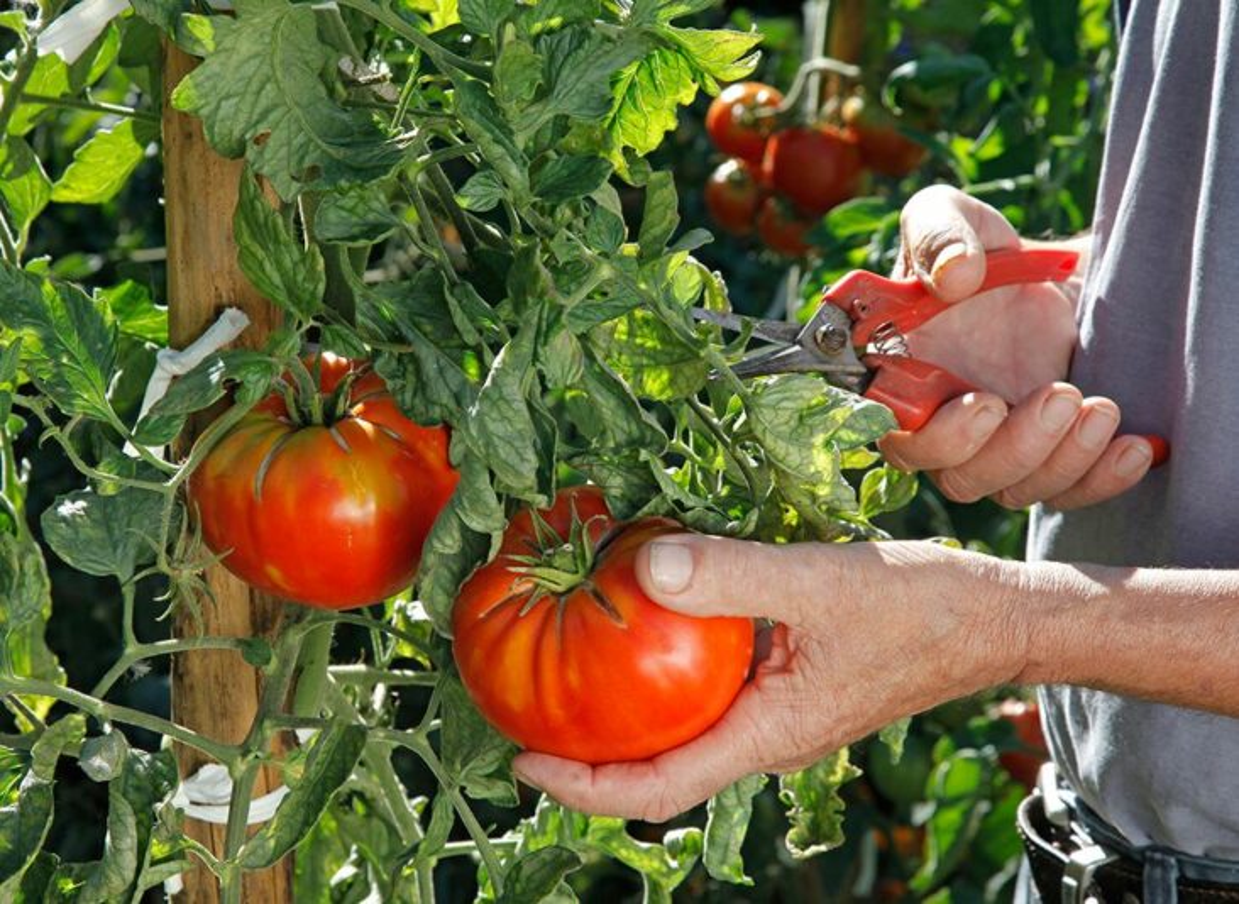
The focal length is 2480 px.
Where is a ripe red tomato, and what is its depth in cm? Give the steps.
Location: (591, 640)
Endpoints: (476, 573), (716, 718)
Apparent size = √((716 - 476)² + (718 - 573)²) = 280 px
Physical size ≈ 9.8 cm
Depth = focal length · physical size / apparent size = 2480 · 9.8 / 280 = 86.8 cm
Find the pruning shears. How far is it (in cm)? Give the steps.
Location: (882, 334)
Endpoints: (733, 368), (1072, 273)
Apparent size = √((1072 - 733)² + (368 - 273)²) = 352 px
Physical size ≈ 15.2 cm
Depth = focal length · physical size / apparent size = 2480 · 15.2 / 352 = 107.1 cm
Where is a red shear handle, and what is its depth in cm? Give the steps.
Location: (935, 390)
Endpoints: (867, 366), (1168, 451)
Apparent size = √((1168 - 867)² + (451 - 366)²) = 313 px
Physical size ≈ 13.5 cm
Depth = focal length · physical size / apparent size = 2480 · 13.5 / 313 = 107.0 cm
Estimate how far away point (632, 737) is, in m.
0.869
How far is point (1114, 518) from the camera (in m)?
1.148
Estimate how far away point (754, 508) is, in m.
0.890
